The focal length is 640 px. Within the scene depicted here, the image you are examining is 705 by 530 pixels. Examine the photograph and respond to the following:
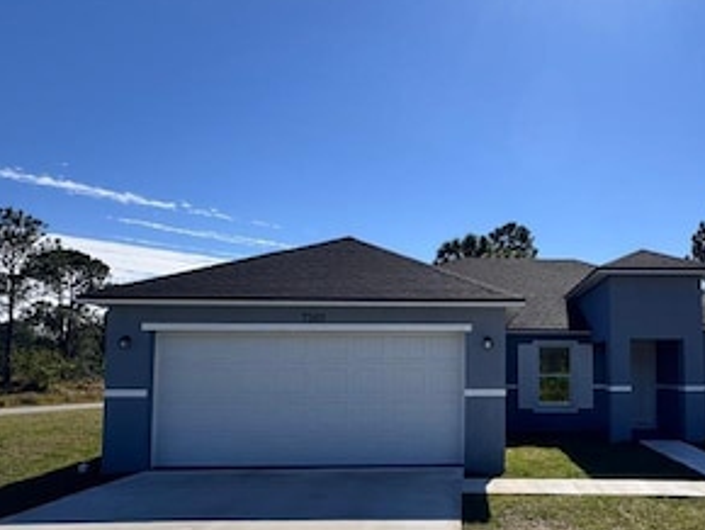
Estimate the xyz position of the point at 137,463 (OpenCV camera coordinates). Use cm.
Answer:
(-330, 328, 1117)

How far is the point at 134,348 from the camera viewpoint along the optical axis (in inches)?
447

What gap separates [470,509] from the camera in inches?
302

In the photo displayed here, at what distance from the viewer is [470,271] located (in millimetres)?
18022

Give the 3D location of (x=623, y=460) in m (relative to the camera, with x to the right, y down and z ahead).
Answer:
(4.94, 3.60, 10.67)

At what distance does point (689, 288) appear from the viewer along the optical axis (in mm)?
12870

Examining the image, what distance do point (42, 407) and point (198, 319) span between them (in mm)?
24055

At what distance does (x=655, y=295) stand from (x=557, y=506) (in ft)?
23.7

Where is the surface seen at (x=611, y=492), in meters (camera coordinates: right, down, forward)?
(3.62, 3.21, 8.18)

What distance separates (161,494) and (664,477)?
7.38m

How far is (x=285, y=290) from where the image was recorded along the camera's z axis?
436 inches

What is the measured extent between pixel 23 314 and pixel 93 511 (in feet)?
139

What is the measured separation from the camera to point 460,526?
6843 millimetres

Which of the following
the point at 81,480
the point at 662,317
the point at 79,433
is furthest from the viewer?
the point at 79,433

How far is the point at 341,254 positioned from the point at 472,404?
3.98m

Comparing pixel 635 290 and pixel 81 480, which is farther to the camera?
pixel 635 290

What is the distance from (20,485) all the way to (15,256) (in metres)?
37.2

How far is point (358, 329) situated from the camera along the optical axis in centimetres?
1078

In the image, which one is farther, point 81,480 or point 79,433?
point 79,433

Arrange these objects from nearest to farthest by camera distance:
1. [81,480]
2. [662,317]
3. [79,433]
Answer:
1. [81,480]
2. [662,317]
3. [79,433]

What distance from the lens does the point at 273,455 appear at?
10.9 m

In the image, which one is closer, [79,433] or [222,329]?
[222,329]

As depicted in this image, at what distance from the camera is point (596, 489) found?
837 centimetres
